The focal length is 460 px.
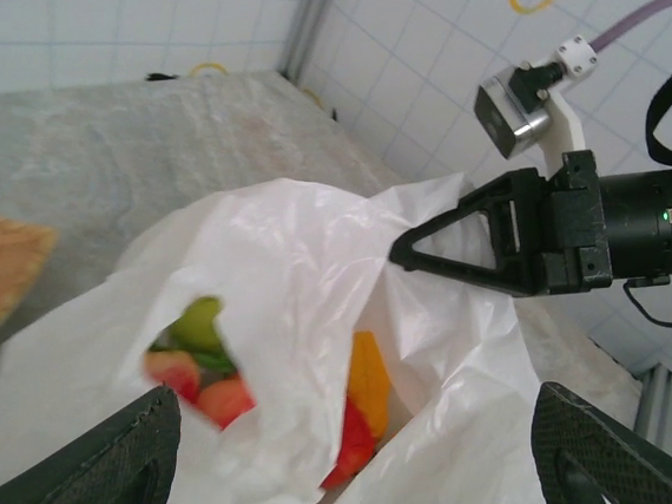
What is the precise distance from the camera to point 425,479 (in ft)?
0.671

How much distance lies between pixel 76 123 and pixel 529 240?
477 millimetres

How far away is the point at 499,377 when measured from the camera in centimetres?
23.4

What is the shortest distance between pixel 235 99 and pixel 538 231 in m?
0.529

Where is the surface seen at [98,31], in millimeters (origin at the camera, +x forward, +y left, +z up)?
(538, 276, 256)

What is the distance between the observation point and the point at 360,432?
0.315 metres

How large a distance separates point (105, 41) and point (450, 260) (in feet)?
1.706

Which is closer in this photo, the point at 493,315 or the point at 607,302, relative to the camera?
the point at 493,315

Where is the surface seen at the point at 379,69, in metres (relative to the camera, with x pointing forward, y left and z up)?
(0.728, -0.069, 0.290)

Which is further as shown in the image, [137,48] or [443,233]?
[137,48]

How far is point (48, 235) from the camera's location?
33.8 cm

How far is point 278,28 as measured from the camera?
74.5 cm

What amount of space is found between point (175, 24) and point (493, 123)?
50.2 centimetres

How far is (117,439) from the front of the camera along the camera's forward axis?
0.073 m

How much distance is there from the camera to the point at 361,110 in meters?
0.774

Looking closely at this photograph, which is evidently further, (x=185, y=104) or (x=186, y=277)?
(x=185, y=104)

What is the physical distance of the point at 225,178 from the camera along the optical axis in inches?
20.82
